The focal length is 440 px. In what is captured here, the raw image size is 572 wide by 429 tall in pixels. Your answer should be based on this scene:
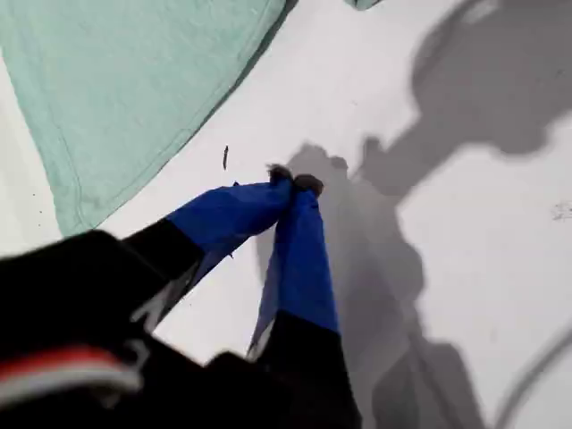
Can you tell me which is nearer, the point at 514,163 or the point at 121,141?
the point at 514,163

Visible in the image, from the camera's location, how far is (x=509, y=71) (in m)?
0.147

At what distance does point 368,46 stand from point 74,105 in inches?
7.29

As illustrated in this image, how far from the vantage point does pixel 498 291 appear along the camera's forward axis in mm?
158

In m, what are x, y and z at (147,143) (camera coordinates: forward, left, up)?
(0.238, 0.074, 0.039)

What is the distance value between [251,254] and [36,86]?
18.9 centimetres

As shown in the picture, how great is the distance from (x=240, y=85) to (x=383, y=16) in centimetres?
7.0

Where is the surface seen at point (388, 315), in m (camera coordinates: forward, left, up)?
(0.180, -0.043, -0.041)

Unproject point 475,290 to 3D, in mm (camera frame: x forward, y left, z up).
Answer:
(161, -70, -28)

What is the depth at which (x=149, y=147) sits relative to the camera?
0.780 ft

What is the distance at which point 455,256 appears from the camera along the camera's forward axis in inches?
6.43

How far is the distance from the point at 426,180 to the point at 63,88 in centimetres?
22.3

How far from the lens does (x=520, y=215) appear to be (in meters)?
0.151

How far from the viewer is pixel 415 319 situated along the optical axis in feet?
0.572

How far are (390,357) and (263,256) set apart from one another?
7.2 centimetres

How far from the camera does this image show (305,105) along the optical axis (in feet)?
0.612

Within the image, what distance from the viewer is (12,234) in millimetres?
321

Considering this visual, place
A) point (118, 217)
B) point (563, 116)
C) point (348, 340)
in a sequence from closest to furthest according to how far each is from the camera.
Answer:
point (563, 116)
point (348, 340)
point (118, 217)

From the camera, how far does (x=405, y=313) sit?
0.176 meters

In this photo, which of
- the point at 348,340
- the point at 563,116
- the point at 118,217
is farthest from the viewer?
the point at 118,217

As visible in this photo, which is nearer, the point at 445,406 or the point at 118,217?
the point at 445,406

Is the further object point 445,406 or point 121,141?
point 121,141

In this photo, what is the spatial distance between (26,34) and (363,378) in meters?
0.287
